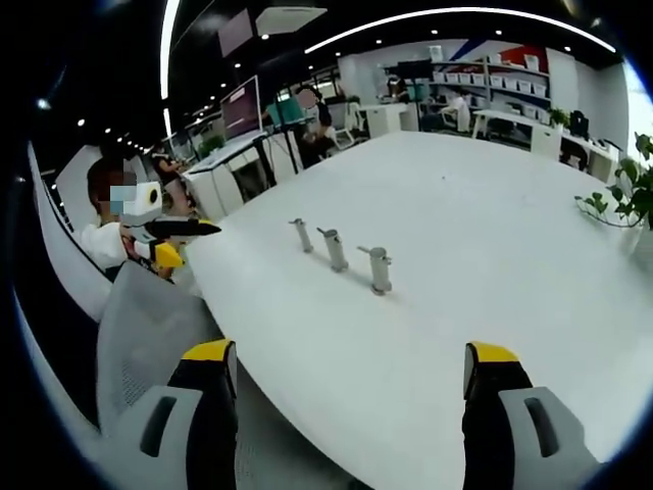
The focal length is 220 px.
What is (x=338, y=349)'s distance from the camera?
227 mm

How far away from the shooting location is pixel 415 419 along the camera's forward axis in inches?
5.85

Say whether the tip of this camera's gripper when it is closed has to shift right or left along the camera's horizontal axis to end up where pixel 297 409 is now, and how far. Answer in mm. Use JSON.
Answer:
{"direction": "left", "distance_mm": 49}

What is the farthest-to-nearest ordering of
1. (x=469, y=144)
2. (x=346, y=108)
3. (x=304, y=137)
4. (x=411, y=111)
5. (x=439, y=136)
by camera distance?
(x=411, y=111), (x=346, y=108), (x=304, y=137), (x=439, y=136), (x=469, y=144)

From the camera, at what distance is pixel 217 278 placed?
373mm

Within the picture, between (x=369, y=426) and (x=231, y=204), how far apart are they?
2.29m

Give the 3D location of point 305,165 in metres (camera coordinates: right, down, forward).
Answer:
(-0.405, -0.981, 2.376)

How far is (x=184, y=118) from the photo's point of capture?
329.7 cm

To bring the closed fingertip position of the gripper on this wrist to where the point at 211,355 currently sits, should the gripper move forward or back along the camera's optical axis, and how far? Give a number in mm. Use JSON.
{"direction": "back", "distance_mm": 47}

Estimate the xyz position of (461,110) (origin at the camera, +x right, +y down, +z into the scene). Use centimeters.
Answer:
(224.3, -257.6, 293.3)

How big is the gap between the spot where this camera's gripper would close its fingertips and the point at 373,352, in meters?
0.11

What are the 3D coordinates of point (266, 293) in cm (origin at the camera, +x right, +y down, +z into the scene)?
(-11.4, 6.7, 31.9)

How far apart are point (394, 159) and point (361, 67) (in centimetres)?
553.8

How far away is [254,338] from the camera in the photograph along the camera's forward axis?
0.26 meters

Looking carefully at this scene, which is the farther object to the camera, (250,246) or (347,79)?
(347,79)

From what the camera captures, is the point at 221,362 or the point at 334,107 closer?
the point at 221,362

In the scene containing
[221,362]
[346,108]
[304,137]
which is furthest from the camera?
[346,108]

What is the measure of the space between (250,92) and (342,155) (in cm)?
46.0

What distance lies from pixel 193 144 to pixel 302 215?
5.15 metres

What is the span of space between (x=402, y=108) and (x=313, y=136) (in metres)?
2.01

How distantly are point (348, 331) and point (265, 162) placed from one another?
3.061 ft

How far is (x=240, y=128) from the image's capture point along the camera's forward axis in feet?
2.42

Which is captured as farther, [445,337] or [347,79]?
[347,79]

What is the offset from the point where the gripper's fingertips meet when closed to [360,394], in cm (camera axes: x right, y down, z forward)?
(1.6, 8.3, 5.6)

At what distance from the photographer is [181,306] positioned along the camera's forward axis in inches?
11.12

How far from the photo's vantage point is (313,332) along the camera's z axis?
0.824 feet

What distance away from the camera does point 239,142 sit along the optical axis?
0.73 meters
